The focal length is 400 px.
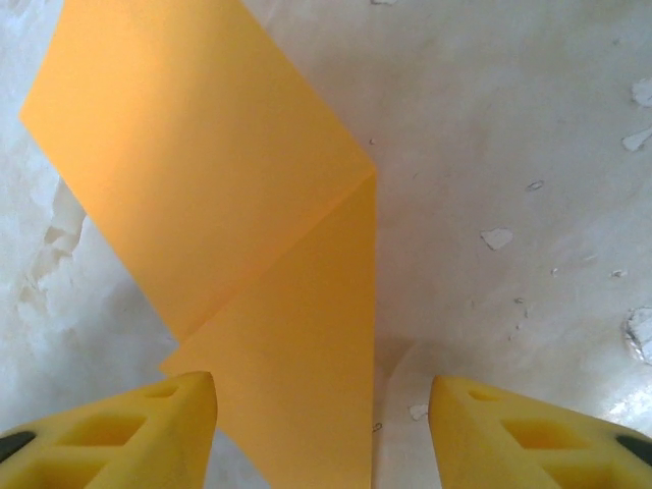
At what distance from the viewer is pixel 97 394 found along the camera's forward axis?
6.96 inches

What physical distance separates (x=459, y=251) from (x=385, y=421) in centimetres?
5.7

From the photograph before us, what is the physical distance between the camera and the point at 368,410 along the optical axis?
0.125 m

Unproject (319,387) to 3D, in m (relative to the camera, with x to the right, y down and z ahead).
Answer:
(0.000, 0.045, 0.130)

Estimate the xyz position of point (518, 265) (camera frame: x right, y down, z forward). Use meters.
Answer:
(0.053, 0.005, 0.106)

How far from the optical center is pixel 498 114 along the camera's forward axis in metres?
0.107

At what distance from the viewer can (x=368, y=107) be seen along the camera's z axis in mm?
122

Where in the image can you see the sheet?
(204, 154)

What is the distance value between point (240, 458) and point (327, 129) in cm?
12.0

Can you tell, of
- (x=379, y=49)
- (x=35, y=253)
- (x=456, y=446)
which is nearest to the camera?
(x=456, y=446)

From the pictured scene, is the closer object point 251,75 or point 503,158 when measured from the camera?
point 503,158

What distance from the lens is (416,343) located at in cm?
11.8

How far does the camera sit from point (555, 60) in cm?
10.1

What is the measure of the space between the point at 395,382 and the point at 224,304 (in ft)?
0.211

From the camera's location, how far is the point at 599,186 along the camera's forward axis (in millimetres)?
98

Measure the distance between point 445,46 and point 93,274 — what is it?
0.164 m

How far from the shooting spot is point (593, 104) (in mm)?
98

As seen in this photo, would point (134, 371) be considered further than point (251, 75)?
Yes
